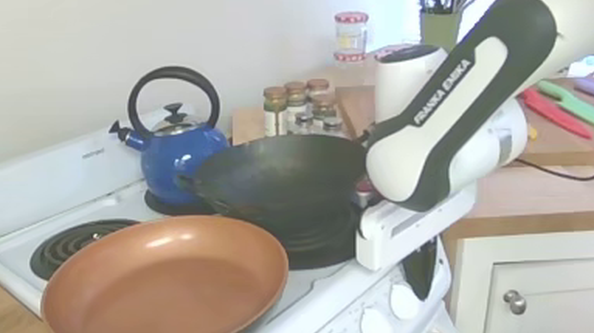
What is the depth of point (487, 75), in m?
0.492
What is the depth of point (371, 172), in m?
0.622
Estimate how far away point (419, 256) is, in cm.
79.2
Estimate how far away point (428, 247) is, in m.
0.798
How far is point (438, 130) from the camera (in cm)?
54.5
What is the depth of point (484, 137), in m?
0.597
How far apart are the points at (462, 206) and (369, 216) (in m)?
0.165
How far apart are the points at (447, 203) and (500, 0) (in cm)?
36.4
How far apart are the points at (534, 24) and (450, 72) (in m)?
0.080
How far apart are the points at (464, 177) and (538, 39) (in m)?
0.176
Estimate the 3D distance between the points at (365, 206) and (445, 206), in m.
0.137
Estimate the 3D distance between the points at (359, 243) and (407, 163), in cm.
19.5
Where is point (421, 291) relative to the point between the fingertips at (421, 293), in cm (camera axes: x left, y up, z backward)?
0.5, 0.6, 1.7
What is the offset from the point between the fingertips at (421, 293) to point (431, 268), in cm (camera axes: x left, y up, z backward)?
-0.8, 3.8, 2.1
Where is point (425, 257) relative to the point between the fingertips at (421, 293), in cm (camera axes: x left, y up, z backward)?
0.6, 5.5, 3.6
